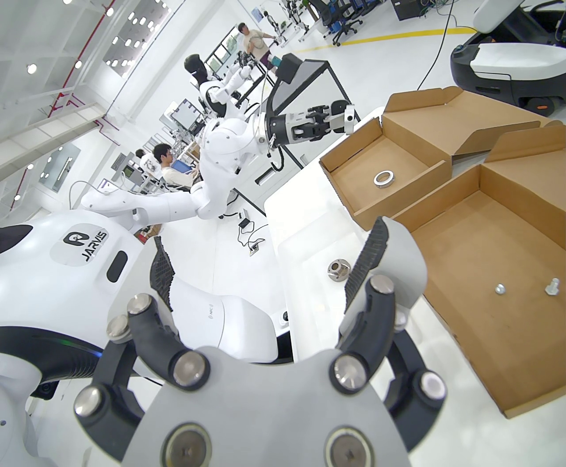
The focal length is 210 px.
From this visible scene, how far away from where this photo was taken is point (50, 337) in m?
0.268

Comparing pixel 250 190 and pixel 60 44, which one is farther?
pixel 60 44

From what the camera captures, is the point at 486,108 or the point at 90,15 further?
the point at 90,15

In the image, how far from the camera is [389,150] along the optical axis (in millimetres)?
614

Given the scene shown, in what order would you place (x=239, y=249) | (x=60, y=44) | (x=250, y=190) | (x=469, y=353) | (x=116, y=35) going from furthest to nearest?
(x=116, y=35)
(x=60, y=44)
(x=239, y=249)
(x=250, y=190)
(x=469, y=353)

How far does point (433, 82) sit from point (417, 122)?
1826mm

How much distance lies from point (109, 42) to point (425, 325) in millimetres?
7033

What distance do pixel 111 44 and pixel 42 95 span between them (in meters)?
1.849

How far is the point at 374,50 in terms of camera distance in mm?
2791

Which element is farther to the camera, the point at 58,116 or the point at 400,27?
the point at 58,116

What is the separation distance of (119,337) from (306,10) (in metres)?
6.098

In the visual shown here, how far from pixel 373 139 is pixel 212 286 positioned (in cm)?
243.9

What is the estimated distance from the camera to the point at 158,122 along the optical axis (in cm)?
522.1

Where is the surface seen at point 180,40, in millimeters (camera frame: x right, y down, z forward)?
(-1992, -4033, 4407)

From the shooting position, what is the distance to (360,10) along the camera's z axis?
3580 mm

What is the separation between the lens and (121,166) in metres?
5.257

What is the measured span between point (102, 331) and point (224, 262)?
243.2cm

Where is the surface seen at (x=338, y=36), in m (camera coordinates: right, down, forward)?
(1.214, -3.477, 3.683)

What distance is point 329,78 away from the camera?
0.890 m

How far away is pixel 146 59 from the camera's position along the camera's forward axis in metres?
4.571

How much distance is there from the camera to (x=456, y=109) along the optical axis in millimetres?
576

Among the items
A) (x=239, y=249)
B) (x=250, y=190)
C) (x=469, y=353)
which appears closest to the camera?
(x=469, y=353)

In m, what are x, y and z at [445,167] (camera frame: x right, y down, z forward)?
(0.356, -0.120, 0.414)
